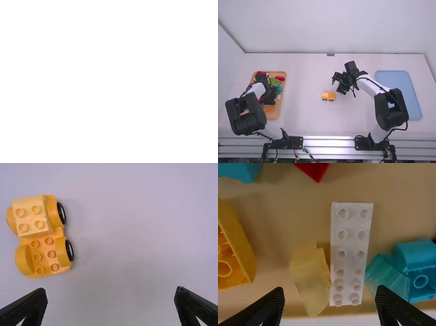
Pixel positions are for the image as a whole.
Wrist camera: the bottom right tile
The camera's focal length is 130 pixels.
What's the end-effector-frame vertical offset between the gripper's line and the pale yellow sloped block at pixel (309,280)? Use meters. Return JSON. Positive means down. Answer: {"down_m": -0.014}
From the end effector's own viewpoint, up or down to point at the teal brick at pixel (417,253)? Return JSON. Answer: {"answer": "up"}
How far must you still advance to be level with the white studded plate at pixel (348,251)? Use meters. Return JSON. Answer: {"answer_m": 0.030}
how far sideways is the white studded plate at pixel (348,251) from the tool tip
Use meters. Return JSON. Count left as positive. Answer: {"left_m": -0.016}
